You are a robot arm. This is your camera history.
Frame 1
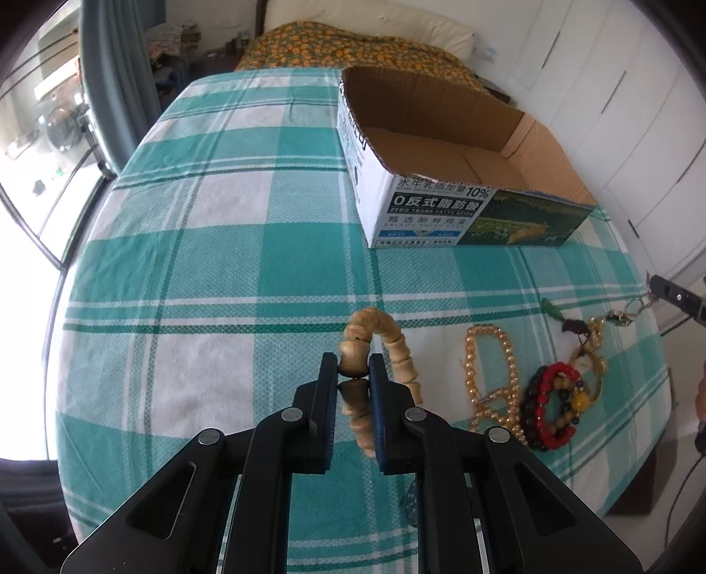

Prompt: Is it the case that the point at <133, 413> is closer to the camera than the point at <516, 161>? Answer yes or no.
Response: yes

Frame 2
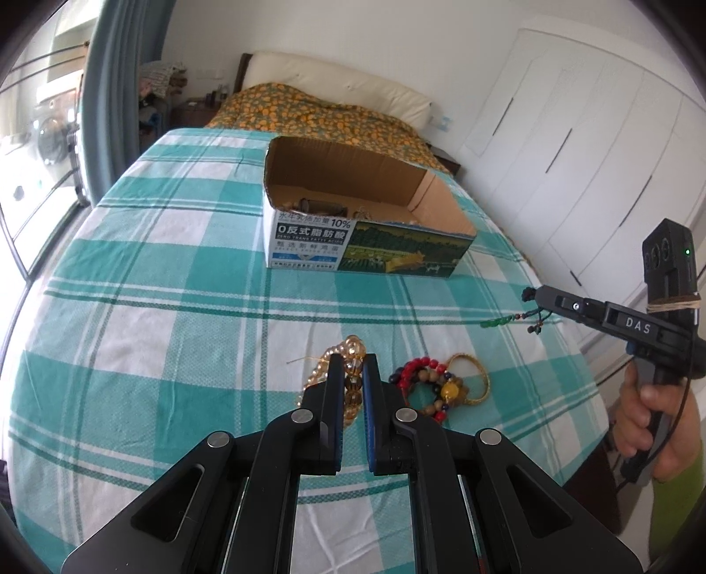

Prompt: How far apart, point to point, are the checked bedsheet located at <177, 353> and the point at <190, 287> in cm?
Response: 7.8

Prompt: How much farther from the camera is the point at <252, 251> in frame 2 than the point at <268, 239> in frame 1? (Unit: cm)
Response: 9.7

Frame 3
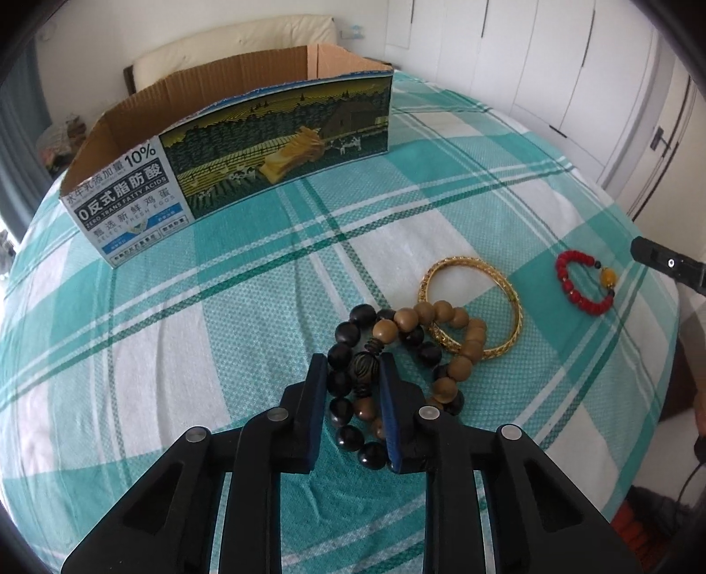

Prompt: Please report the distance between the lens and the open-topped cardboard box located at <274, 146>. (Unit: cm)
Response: 17.2

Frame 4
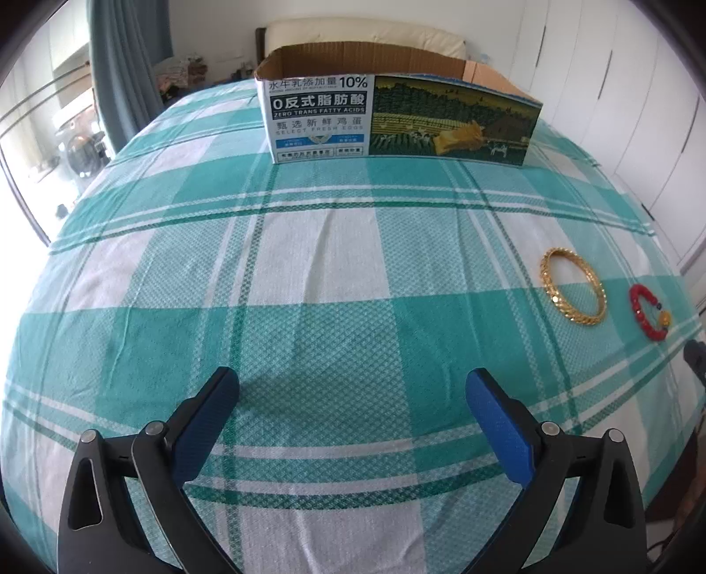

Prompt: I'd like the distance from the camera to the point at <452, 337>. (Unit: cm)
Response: 12.8

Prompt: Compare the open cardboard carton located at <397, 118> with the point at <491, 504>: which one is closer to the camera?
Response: point at <491, 504>

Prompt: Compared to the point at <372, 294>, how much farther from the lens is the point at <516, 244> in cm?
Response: 2.8

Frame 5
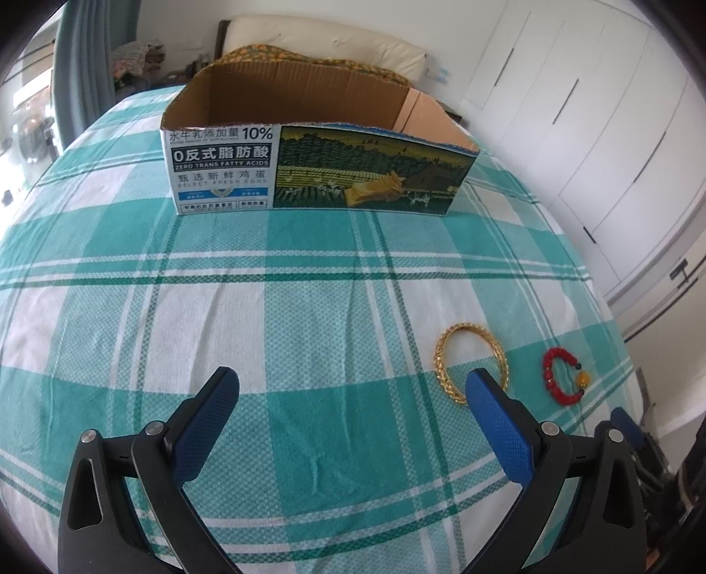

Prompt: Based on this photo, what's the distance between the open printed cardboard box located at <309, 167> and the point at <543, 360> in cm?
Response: 26.3

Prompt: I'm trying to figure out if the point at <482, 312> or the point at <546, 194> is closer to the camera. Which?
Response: point at <482, 312>

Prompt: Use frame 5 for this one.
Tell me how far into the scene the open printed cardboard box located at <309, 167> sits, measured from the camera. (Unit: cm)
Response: 19.3

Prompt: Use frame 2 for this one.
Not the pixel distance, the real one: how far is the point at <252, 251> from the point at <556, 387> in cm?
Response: 48.6

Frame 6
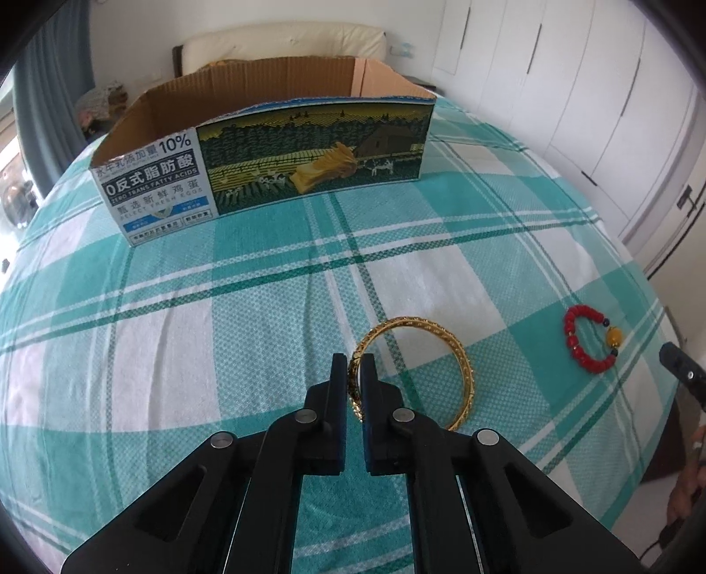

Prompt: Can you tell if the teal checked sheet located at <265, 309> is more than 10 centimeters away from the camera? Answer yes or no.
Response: yes

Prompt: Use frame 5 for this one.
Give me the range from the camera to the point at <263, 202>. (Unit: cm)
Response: 21.0

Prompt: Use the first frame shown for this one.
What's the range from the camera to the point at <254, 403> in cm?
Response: 15.6

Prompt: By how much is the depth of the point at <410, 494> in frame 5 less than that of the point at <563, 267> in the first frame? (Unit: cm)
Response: 14.4

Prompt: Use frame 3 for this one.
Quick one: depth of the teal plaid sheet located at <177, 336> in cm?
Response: 13.2

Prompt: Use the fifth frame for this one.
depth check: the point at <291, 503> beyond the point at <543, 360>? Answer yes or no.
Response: no

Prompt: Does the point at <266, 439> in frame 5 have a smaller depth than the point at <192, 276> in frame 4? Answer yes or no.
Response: yes

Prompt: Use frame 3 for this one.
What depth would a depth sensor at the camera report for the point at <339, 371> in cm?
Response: 11.4

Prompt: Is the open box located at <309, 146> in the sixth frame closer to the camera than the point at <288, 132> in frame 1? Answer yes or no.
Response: yes

